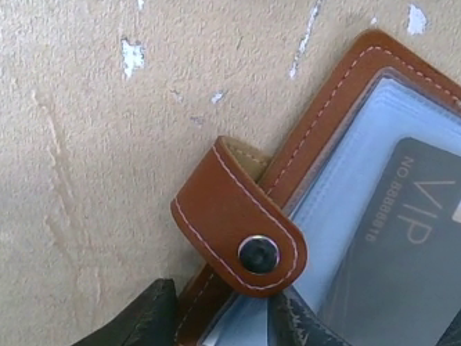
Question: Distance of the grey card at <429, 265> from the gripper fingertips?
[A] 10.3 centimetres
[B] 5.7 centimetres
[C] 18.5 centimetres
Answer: B

